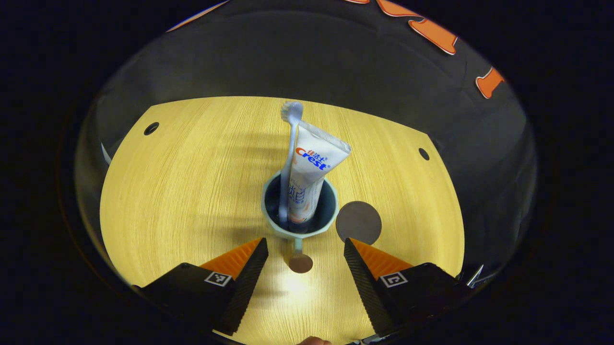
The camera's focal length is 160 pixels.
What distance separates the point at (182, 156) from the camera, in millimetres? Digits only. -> 254
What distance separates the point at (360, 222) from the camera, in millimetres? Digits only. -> 271
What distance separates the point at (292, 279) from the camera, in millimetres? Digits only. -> 194
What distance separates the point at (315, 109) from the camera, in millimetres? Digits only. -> 400
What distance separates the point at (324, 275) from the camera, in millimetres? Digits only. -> 207
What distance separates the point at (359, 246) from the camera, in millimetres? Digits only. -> 126
